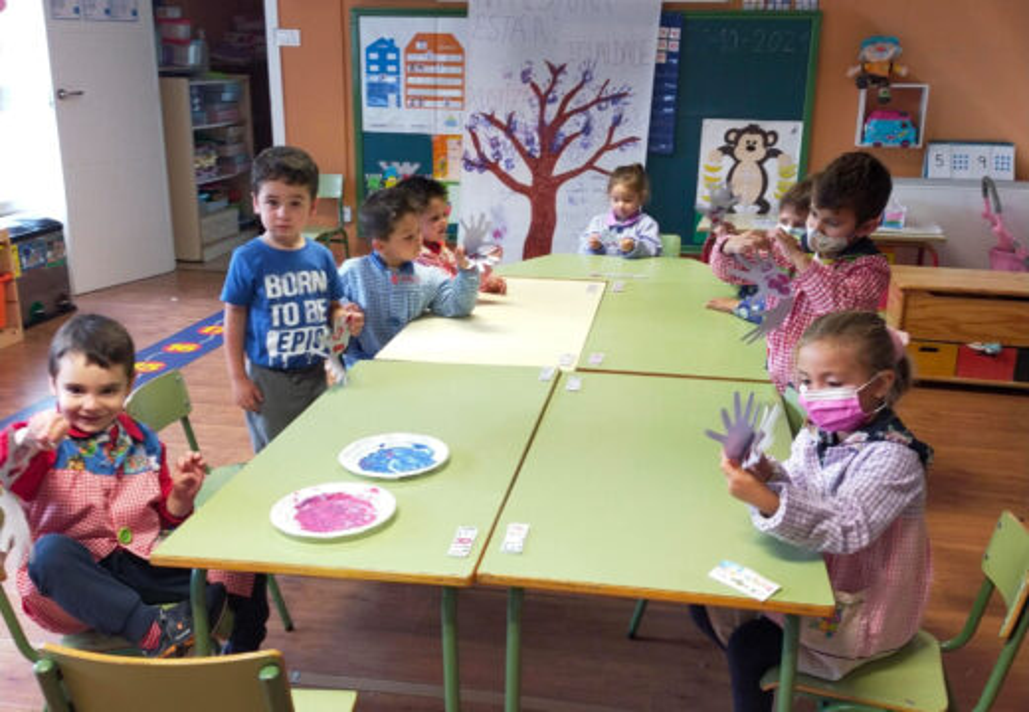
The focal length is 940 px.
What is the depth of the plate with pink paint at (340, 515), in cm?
166.0
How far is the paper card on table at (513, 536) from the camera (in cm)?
156.9
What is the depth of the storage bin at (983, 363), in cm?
448.0
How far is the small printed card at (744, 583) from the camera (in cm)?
146.5
